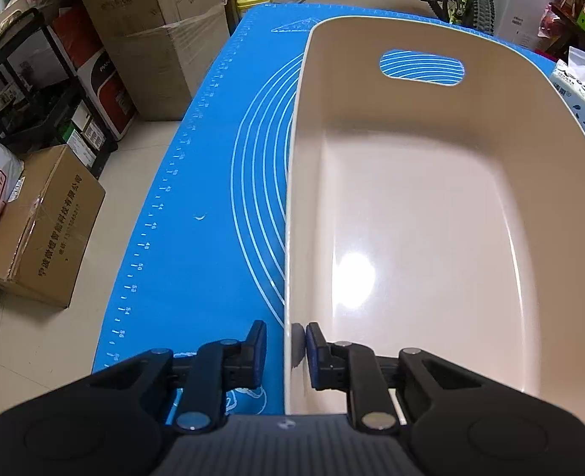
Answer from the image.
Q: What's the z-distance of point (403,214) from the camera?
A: Close to 259 millimeters.
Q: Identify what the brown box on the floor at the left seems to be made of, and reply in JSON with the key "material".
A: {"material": "cardboard"}
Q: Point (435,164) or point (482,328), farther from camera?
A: Point (435,164) is deeper.
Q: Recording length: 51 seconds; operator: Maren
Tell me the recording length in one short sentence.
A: The recording length is 51 seconds.
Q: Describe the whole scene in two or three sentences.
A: A pale container with an oval handle hole rests on a blue surface marked with curved white lines, and a black gripper is positioned at its near edge. Boxes and other items sit on a tiled floor off to the left.
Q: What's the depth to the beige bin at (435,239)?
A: Roughly 246 millimeters from the viewpoint.
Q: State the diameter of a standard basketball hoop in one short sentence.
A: A standard basketball hoop is 18 inches (about 46 cm) in diameter.
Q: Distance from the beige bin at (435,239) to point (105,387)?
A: The distance is about 250 millimeters.
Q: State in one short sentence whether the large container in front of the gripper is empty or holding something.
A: The container is empty.
